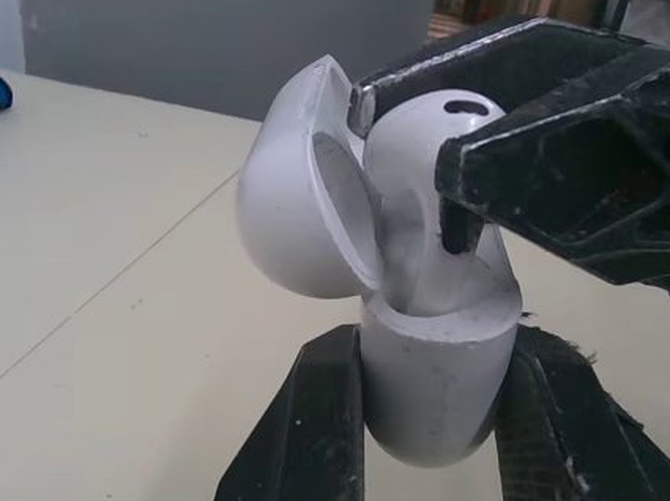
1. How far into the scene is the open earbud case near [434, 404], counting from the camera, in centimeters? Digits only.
7.5
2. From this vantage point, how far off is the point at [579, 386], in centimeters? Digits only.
6.8
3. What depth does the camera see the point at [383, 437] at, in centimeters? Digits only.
8.3
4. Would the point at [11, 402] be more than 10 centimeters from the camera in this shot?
Yep.
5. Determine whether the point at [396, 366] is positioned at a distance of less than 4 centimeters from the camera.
Nope.
